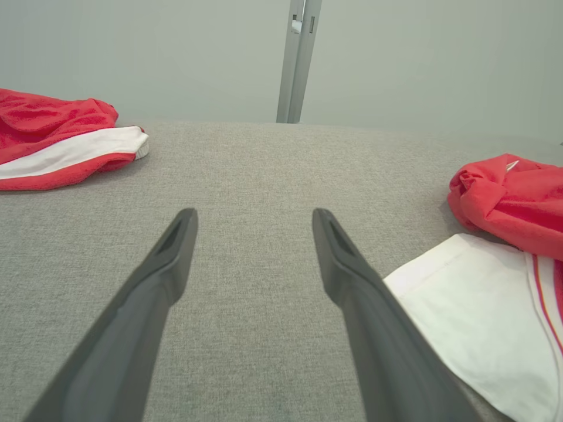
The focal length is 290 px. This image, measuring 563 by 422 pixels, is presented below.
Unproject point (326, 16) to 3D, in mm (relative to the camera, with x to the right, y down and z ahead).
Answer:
(106, -460, 669)

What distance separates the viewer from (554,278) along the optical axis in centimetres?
23.5

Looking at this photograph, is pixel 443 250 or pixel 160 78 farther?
pixel 160 78

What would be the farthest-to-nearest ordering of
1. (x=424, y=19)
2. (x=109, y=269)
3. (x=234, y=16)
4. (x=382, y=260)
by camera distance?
(x=424, y=19) > (x=234, y=16) > (x=382, y=260) > (x=109, y=269)

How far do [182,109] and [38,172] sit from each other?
52.2 cm

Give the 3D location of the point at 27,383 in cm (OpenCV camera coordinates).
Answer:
(-14.2, 9.8, 14.2)

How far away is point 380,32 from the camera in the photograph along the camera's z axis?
2.347ft

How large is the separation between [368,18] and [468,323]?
0.72 m

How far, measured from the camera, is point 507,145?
0.51 meters

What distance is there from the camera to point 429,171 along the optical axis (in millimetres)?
376

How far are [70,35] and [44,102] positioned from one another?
0.41m

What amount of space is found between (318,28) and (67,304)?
749 mm

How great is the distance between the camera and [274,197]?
289 millimetres

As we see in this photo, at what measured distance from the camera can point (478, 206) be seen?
9.74 inches

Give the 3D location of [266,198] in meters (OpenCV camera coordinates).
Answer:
(-0.015, -0.012, 0.285)

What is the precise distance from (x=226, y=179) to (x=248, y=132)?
0.14 metres

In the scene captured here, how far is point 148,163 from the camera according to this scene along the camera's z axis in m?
0.31

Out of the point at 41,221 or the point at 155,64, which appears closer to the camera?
the point at 41,221

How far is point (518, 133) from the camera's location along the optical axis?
3.224ft

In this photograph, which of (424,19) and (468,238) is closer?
(468,238)

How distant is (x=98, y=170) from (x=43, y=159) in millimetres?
51

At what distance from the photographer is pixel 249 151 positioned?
36.0 cm

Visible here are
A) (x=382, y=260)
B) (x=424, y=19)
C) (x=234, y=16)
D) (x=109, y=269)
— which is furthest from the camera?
(x=424, y=19)
